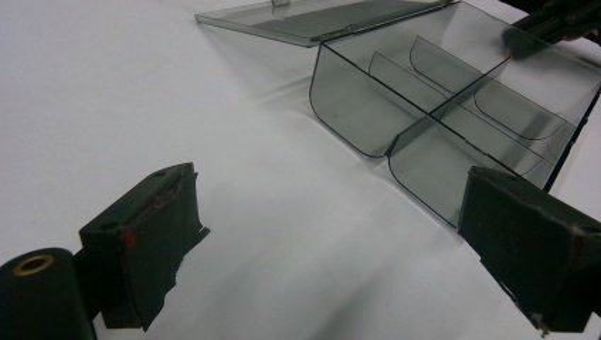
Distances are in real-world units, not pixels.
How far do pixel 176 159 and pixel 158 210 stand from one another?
83 mm

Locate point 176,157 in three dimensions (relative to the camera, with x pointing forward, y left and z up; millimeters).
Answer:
(149, 60, 6)

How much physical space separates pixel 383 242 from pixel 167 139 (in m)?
0.12

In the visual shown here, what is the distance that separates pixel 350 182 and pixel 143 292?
11.4 cm

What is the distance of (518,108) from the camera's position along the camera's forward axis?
0.24 meters

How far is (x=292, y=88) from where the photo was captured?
204 mm

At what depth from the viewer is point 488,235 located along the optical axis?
3.14 inches

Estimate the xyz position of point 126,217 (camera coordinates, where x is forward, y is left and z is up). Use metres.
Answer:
(0.063, 0.036, -0.010)

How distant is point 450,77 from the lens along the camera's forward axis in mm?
252

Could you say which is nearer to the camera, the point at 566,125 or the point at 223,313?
the point at 223,313

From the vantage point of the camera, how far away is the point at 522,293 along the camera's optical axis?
69 mm

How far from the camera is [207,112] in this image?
0.17m

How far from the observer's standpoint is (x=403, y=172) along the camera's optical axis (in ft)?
0.52

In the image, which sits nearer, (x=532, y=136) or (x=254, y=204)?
(x=254, y=204)

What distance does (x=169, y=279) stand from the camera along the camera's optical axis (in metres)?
0.08

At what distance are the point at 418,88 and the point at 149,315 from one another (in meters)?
0.22

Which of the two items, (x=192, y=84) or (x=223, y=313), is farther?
(x=192, y=84)
